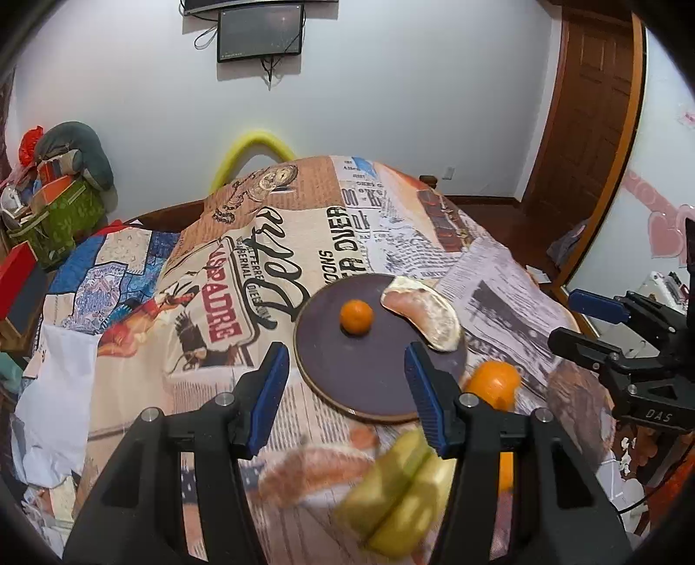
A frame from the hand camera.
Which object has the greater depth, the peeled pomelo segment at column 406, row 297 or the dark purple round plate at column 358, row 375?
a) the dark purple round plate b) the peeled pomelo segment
b) the peeled pomelo segment
